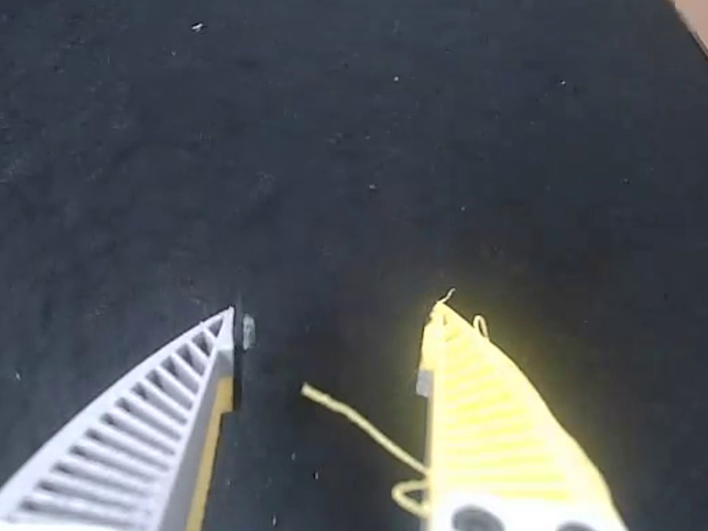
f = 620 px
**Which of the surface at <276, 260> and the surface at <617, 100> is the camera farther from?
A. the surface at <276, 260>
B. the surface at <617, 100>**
B

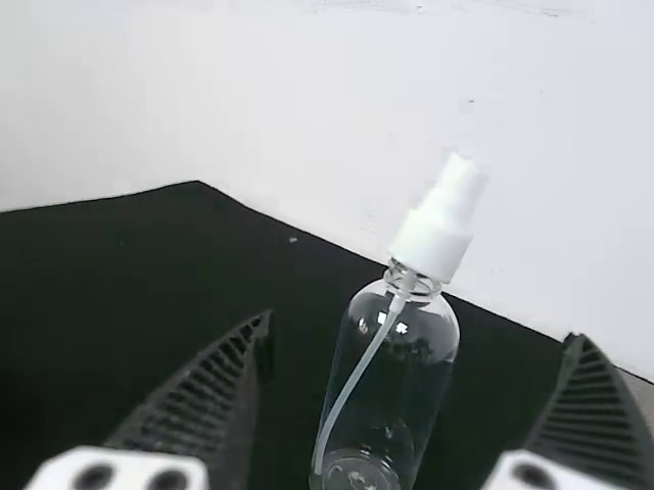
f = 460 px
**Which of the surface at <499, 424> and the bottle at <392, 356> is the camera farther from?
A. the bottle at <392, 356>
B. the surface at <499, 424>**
B

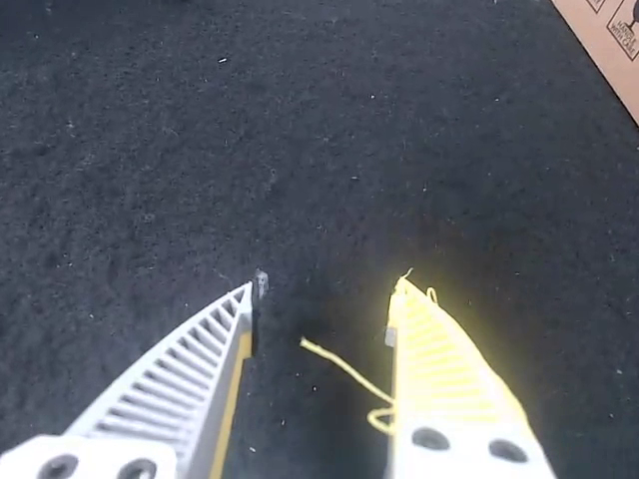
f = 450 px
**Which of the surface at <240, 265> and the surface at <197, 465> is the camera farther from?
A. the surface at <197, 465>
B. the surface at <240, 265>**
B

